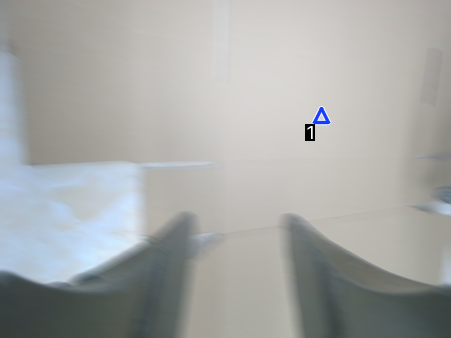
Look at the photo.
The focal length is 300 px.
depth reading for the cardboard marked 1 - 272 mm.
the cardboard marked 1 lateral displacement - Right 71 mm.
